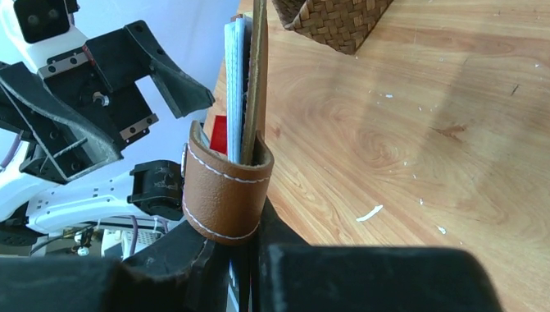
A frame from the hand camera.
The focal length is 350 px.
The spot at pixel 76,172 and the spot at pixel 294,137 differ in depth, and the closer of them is the spot at pixel 76,172.
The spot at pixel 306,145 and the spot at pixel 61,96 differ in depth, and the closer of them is the spot at pixel 61,96.
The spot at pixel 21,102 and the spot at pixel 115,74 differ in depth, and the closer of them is the spot at pixel 21,102.
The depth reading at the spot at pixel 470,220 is 24cm.
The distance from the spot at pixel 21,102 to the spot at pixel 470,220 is 34cm.
